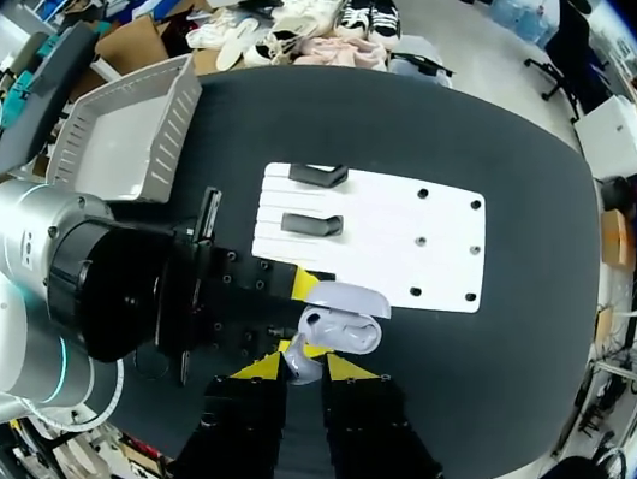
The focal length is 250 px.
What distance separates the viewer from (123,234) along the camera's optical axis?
91mm

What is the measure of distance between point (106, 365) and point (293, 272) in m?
0.451

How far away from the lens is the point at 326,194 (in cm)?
30.6

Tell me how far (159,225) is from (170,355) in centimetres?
25.5

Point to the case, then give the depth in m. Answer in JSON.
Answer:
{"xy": [346, 327], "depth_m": 0.139}

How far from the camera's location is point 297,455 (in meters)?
0.270

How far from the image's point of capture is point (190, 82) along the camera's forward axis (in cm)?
30.8

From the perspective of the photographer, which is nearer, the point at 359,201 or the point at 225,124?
the point at 359,201

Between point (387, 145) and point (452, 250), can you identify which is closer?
point (452, 250)

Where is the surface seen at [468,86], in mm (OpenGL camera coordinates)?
(937, 971, -1166)

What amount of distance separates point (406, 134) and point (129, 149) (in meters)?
0.468

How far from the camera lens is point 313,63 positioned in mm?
555

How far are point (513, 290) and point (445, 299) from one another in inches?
5.02

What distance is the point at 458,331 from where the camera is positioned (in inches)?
11.13

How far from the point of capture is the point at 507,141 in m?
0.315

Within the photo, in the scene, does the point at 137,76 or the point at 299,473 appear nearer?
the point at 299,473

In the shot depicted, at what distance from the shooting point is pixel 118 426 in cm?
28.1

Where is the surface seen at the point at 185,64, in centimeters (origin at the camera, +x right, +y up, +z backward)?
(-19.2, 26.9, -27.5)
